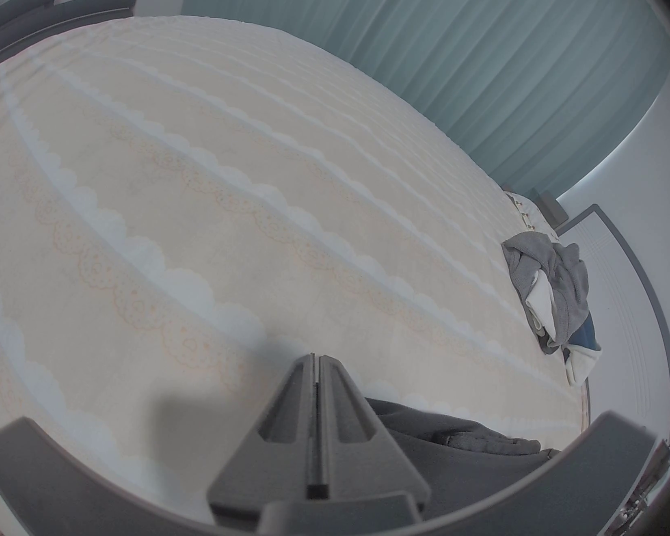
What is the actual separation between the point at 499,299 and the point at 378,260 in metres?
0.218

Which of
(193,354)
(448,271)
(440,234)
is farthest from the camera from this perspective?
(440,234)

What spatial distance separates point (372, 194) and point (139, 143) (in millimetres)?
197

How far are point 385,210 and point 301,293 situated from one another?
12.3 cm

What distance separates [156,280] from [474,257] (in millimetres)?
323

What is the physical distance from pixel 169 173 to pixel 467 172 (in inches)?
29.17

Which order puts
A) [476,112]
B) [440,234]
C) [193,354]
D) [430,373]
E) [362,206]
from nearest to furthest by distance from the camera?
[193,354], [430,373], [362,206], [440,234], [476,112]

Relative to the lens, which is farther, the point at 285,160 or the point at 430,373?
the point at 285,160

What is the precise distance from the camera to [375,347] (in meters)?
0.120

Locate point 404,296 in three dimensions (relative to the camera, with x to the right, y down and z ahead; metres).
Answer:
(0.051, 0.021, 0.151)

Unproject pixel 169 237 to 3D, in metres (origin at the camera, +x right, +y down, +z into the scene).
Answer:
(-0.083, -0.014, 0.086)

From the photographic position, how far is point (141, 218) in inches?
3.18

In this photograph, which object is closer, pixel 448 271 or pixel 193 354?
pixel 193 354

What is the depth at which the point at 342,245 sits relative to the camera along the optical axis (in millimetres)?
143

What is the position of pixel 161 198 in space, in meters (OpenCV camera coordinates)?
(-0.096, -0.038, 0.091)

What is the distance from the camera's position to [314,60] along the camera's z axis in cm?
44.6

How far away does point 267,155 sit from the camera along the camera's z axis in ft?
0.482

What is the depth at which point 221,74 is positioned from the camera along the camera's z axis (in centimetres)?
17.9

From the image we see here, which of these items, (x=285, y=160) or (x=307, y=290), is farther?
(x=285, y=160)

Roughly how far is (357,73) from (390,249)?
0.917m

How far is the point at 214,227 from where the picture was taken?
0.333 feet

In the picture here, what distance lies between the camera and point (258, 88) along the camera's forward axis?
0.648ft

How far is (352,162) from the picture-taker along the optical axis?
20.5cm
